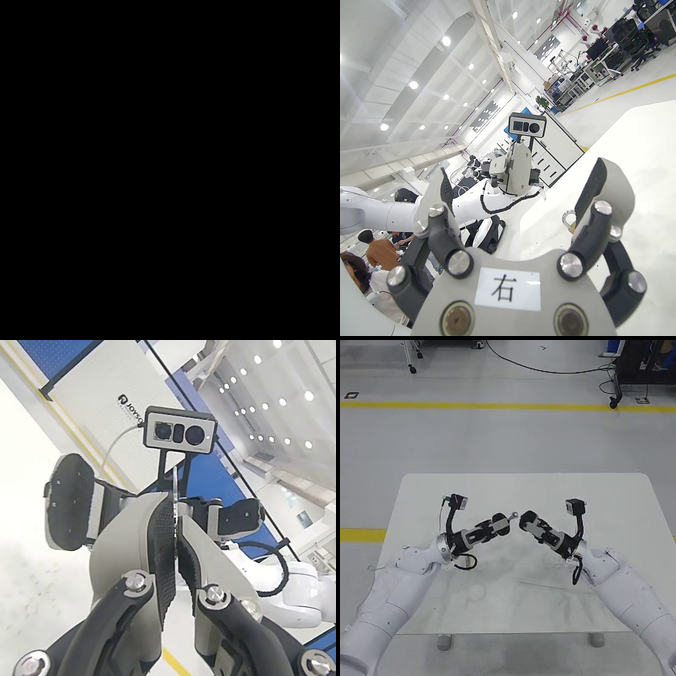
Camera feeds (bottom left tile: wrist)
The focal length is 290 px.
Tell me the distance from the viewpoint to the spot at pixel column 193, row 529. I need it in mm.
123mm
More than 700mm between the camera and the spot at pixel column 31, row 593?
no
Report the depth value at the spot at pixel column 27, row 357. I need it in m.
2.733m
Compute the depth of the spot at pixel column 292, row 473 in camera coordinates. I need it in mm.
7239mm
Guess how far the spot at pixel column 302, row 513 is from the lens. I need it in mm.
6768mm
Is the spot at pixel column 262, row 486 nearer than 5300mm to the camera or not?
no
